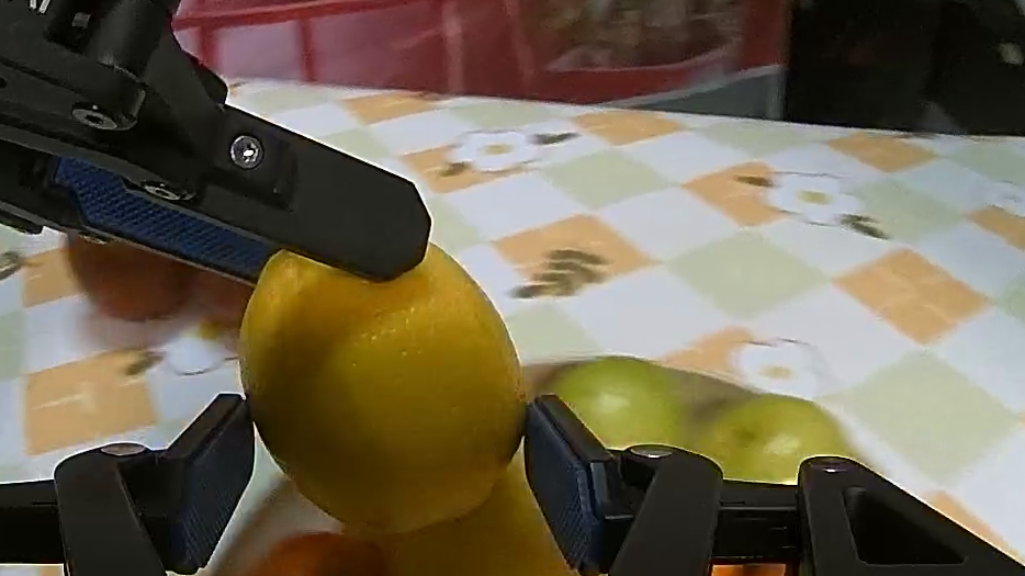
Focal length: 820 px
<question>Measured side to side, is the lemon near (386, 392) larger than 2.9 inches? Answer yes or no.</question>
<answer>No</answer>
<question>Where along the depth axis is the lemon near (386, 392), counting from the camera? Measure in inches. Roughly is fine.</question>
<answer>5 inches</answer>
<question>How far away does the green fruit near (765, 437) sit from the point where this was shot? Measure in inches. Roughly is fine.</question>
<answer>8 inches</answer>
